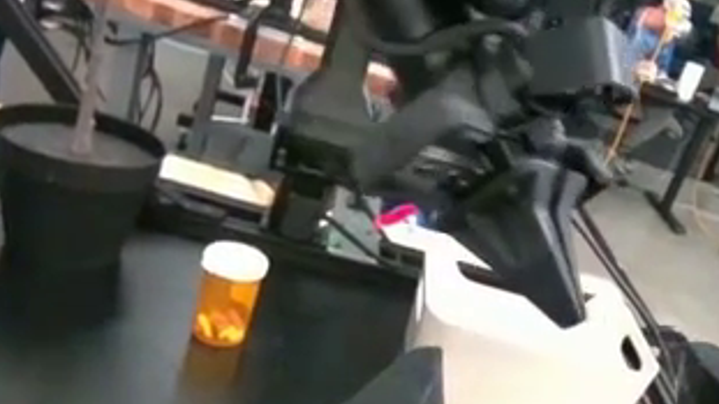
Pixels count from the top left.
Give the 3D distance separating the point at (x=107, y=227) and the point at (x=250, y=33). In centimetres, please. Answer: 117 cm
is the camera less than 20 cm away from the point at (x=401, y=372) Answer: yes
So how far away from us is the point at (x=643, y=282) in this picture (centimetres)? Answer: 340 cm
